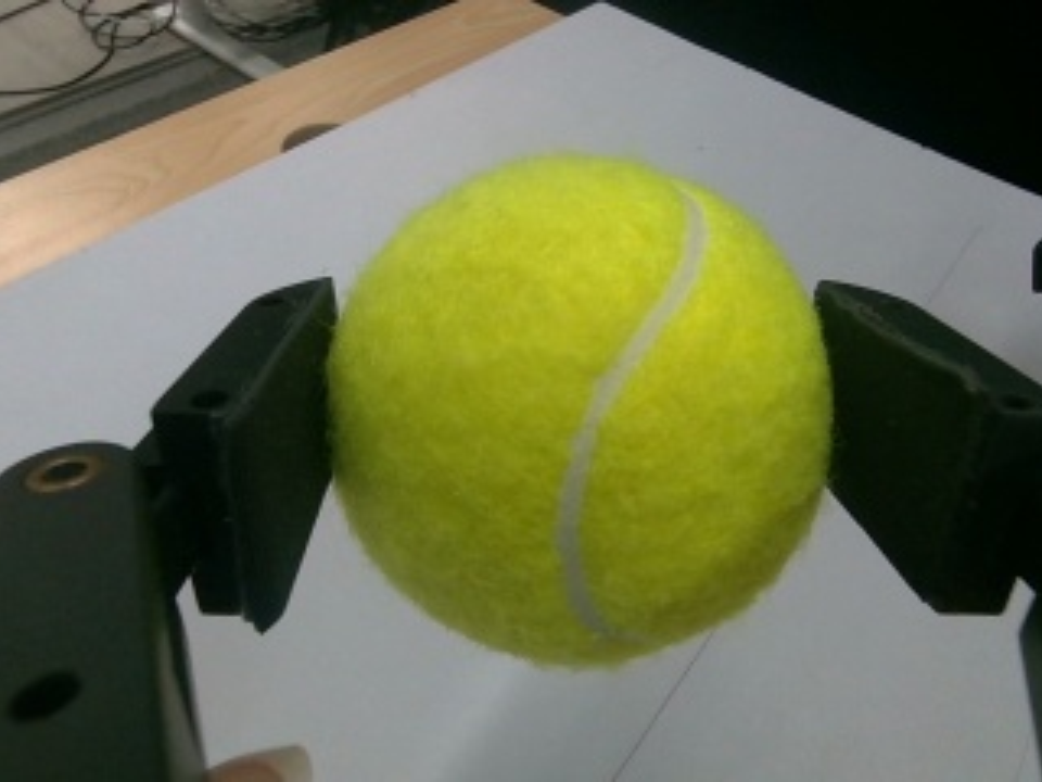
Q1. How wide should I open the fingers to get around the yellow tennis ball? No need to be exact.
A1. 7 cm.

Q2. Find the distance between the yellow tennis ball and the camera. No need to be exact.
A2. 8 cm.

